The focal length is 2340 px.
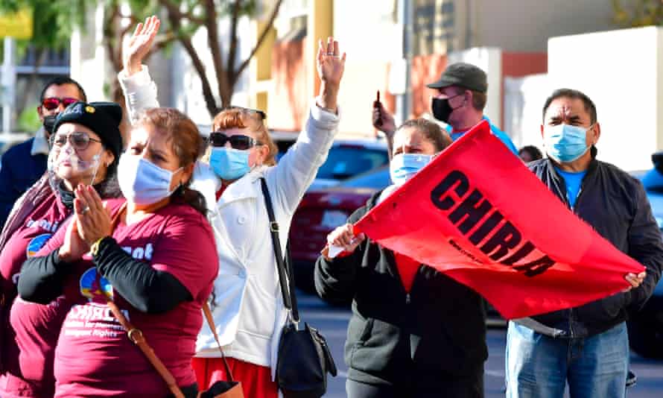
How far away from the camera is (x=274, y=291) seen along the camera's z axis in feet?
31.5

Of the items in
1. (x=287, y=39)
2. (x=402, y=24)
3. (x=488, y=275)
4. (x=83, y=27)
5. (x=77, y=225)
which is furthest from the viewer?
(x=287, y=39)

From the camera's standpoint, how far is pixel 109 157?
8.54m

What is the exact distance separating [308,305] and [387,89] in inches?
643

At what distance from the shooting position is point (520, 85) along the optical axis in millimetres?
33573

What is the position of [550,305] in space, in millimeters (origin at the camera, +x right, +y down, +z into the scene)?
(858, 418, 9151)

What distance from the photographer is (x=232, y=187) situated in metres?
9.64

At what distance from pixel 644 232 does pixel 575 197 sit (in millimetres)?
323

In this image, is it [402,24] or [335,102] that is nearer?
[335,102]

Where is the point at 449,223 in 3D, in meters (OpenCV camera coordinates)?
(0.46, 0.09, 9.08)

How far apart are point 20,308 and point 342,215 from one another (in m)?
14.7

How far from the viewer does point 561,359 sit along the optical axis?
9.76 metres

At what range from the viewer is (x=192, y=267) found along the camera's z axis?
738cm

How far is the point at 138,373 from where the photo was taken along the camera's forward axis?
24.1 ft

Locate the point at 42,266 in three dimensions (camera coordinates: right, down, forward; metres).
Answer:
(-0.94, 0.22, 7.64)

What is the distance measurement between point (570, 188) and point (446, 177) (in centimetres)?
107

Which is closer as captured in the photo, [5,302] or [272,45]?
[5,302]

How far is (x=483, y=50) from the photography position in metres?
33.8

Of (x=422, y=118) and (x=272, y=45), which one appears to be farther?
(x=272, y=45)

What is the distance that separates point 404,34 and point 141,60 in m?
21.7

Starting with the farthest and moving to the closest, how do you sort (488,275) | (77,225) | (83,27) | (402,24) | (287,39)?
(287,39) → (83,27) → (402,24) → (488,275) → (77,225)

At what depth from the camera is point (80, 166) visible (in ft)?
27.4

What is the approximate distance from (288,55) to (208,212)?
38099mm
